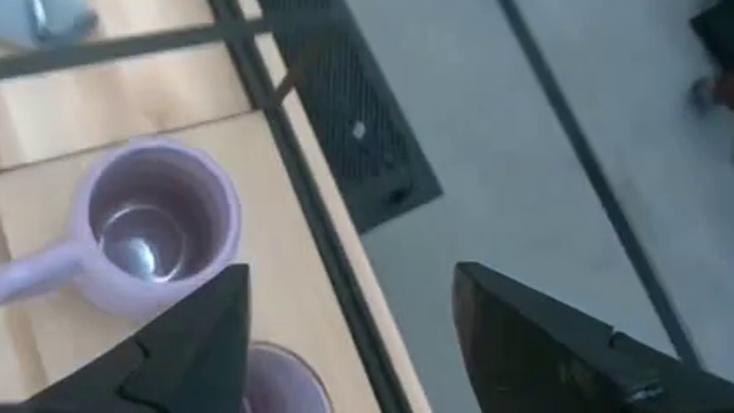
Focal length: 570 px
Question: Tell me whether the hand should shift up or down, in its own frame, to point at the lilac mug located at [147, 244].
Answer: Down

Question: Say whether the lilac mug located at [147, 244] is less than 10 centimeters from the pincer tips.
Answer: No

